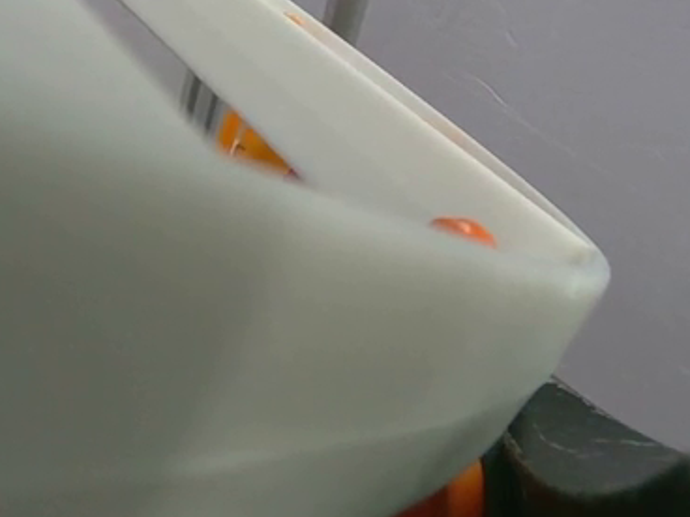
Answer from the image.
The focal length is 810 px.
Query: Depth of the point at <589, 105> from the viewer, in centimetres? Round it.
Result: I'd estimate 58 cm.
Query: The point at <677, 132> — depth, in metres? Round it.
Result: Depth: 0.55 m.
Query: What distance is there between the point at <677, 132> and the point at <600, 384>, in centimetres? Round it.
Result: ~21 cm
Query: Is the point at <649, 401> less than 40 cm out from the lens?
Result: No.
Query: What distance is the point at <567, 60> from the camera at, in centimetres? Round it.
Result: About 58 cm from the camera.
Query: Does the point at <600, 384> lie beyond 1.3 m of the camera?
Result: No.
